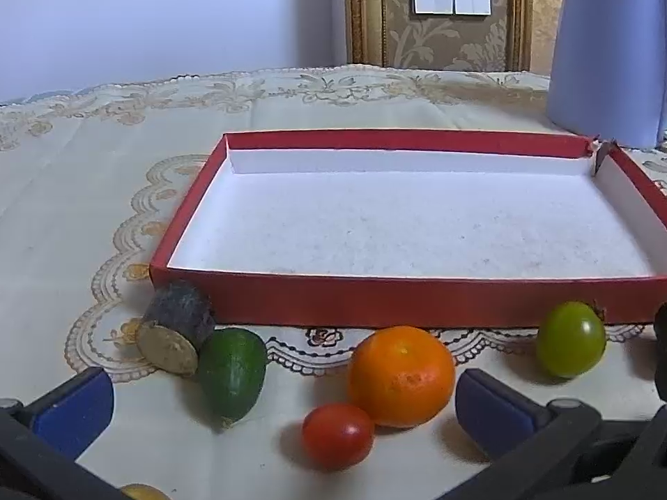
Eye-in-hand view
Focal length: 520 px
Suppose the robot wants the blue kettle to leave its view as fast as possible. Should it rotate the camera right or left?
left
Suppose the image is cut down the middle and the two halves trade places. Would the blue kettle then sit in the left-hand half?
yes
